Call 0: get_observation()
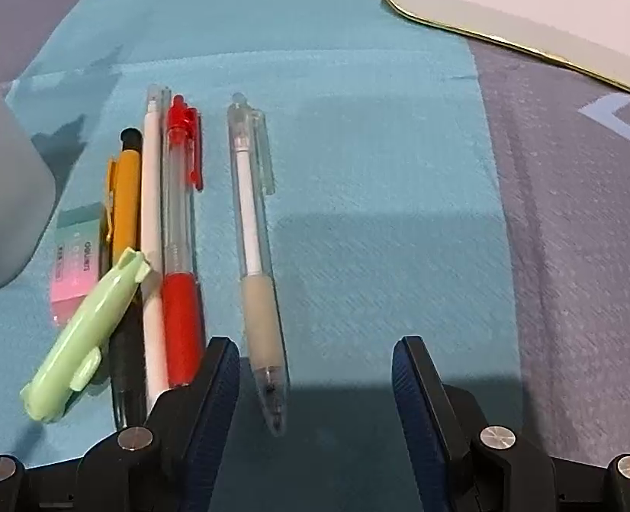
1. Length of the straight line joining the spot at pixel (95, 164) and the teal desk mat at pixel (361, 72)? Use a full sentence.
The distance from the spot at pixel (95, 164) to the teal desk mat at pixel (361, 72) is 12.6 cm.
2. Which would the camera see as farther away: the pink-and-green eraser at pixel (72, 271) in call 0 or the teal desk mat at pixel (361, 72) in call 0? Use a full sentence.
Between the pink-and-green eraser at pixel (72, 271) in call 0 and the teal desk mat at pixel (361, 72) in call 0, the one lying at greater depth is the teal desk mat.
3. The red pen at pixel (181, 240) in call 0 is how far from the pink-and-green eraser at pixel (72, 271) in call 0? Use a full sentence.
From the pink-and-green eraser at pixel (72, 271) in call 0 to the red pen at pixel (181, 240) in call 0 it is 4.2 cm.
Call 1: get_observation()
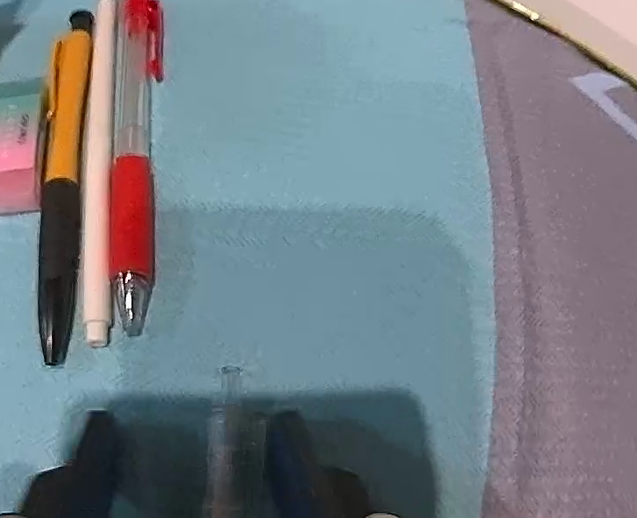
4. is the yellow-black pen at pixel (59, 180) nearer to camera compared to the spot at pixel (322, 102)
yes
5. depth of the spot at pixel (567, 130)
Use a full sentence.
The distance from the camera to the spot at pixel (567, 130) comes out to 19.6 cm.
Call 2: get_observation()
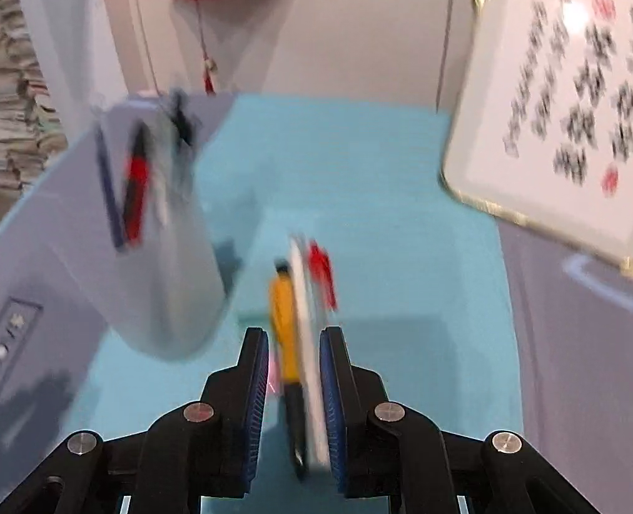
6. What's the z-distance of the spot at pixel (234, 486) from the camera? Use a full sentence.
The distance between the lens and the spot at pixel (234, 486) is 6.6 cm.
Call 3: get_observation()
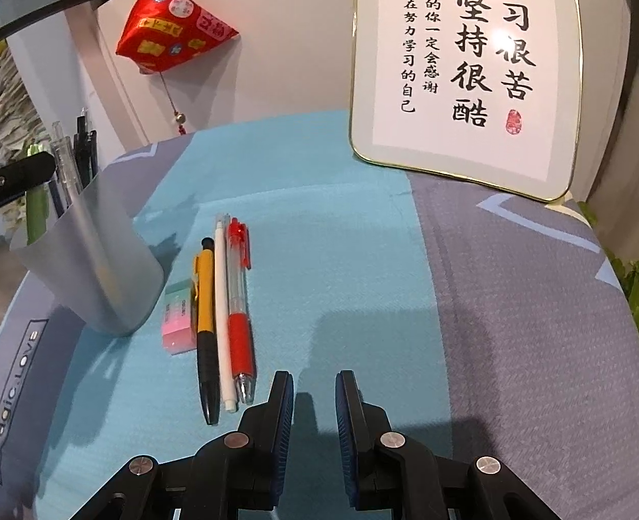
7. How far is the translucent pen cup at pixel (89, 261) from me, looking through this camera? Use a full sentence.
The translucent pen cup at pixel (89, 261) appears at a camera distance of 14.4 cm.
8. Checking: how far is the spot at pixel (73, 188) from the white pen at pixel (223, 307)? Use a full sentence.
The real-world distance between the spot at pixel (73, 188) and the white pen at pixel (223, 307) is approximately 11.4 cm.
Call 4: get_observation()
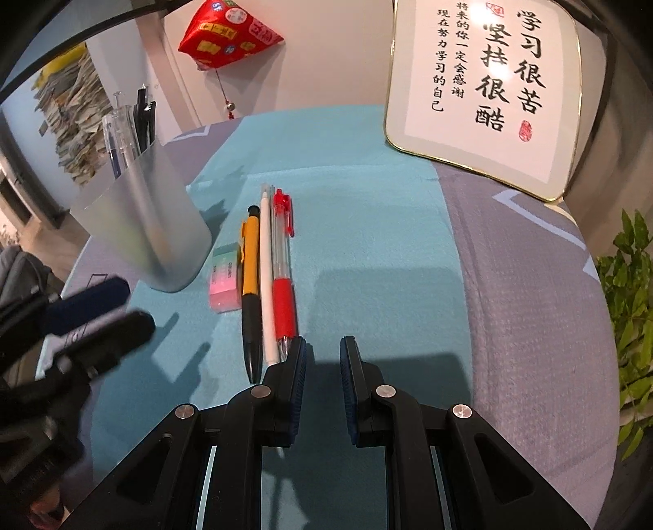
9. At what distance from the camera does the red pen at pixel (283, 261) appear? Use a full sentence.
Along the camera's viewing axis, the red pen at pixel (283, 261) is 16.2 cm out.
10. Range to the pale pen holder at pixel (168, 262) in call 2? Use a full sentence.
The camera depth at the pale pen holder at pixel (168, 262) in call 2 is 15.9 cm.
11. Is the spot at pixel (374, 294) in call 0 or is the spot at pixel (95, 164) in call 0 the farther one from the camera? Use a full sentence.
Ranking the spot at pixel (374, 294) in call 0 and the spot at pixel (95, 164) in call 0 by depth, the farther comes out as the spot at pixel (95, 164) in call 0.
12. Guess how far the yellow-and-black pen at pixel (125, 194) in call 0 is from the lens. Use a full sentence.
The depth of the yellow-and-black pen at pixel (125, 194) in call 0 is 17.0 cm.
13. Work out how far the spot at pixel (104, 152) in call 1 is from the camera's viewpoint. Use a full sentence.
As far as I can tell, the spot at pixel (104, 152) in call 1 is 14.8 cm from the camera.
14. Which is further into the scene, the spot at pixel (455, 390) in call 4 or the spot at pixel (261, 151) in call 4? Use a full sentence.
For the spot at pixel (455, 390) in call 4 versus the spot at pixel (261, 151) in call 4, the deeper object is the spot at pixel (261, 151) in call 4.
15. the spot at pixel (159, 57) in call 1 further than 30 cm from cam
no
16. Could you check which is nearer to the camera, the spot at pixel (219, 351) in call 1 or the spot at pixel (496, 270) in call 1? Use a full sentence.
Between the spot at pixel (219, 351) in call 1 and the spot at pixel (496, 270) in call 1, the lens is nearest to the spot at pixel (219, 351) in call 1.
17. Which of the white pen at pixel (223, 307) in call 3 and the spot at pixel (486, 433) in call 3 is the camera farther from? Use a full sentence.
Looking at the white pen at pixel (223, 307) in call 3 and the spot at pixel (486, 433) in call 3, the one further back is the white pen at pixel (223, 307) in call 3.
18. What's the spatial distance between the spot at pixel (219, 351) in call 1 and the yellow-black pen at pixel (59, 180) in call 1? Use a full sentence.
Between the spot at pixel (219, 351) in call 1 and the yellow-black pen at pixel (59, 180) in call 1, the distance is 6.7 cm.
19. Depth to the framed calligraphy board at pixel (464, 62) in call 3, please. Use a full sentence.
The image puts the framed calligraphy board at pixel (464, 62) in call 3 at a depth of 19.6 cm.
